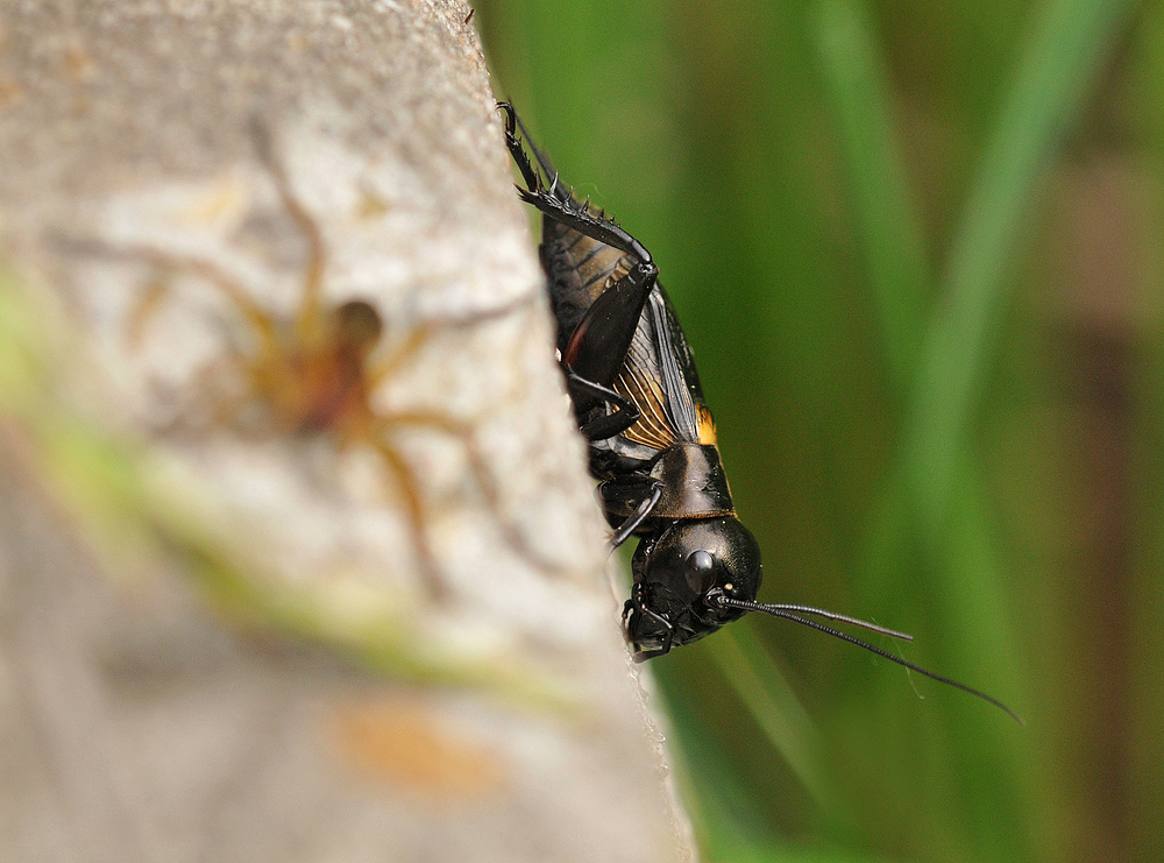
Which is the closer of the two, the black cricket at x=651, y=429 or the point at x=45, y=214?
point at x=45, y=214
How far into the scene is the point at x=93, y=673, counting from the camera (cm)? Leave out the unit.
2.6
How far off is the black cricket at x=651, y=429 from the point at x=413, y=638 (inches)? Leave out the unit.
1.1
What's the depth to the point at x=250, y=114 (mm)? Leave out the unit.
28
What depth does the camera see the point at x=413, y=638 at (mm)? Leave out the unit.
27
